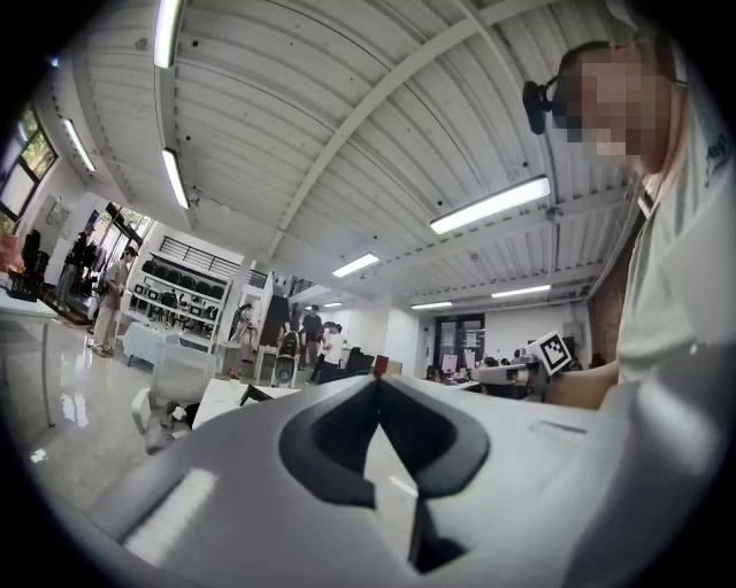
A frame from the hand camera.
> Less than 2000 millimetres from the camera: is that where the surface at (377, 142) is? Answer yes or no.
yes
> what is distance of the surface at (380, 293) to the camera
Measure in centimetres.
approximately 514.1 centimetres
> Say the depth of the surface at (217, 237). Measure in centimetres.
approximately 308.6 centimetres
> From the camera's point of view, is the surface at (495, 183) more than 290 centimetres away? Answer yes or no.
no
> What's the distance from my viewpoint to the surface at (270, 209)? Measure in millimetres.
approximately 2356 millimetres
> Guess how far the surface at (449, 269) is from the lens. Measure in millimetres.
approximately 3323 millimetres
